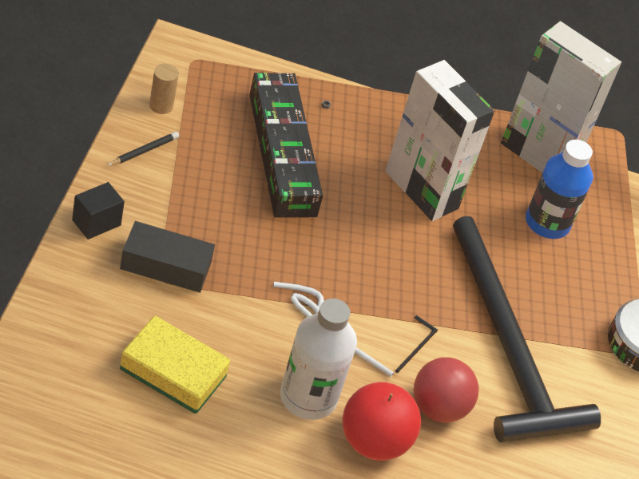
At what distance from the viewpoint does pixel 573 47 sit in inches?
73.89

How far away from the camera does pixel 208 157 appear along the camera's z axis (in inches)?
75.14

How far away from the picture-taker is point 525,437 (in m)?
1.715

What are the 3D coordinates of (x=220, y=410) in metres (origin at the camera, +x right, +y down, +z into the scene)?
(-0.100, 0.172, 1.685)

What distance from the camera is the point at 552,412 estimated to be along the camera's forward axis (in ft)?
5.664

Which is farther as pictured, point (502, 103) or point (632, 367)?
point (502, 103)

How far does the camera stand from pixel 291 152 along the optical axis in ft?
6.186

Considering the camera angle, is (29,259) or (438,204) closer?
(438,204)

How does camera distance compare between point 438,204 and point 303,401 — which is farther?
point 438,204

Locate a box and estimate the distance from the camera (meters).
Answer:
(559, 96), 1.911 meters

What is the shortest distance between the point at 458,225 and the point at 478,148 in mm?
95

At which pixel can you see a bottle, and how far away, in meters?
(561, 191), 1.866 meters

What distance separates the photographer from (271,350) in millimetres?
1746

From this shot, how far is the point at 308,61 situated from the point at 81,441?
5.074 ft

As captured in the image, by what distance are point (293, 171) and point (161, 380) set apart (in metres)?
0.320

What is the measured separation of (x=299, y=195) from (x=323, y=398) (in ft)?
0.891

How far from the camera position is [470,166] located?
6.129ft

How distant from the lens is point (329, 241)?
1.859 m

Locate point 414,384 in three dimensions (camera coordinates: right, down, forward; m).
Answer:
(0.097, 0.148, 1.712)
